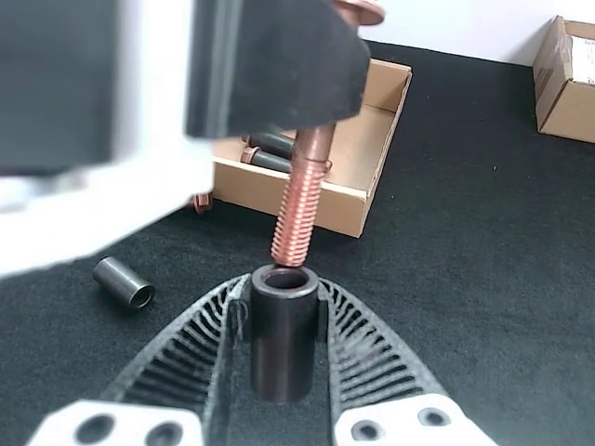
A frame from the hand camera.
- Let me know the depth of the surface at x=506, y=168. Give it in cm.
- Roughly 33.8 cm.
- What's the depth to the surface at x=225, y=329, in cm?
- Estimated at 10.4 cm.
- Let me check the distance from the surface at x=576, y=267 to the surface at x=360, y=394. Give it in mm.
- My estimate is 256 mm.
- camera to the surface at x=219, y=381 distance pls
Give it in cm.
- 9.0 cm, roughly.
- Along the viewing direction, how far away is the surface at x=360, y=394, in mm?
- Looks like 86 mm.
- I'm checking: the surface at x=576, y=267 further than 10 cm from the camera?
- Yep
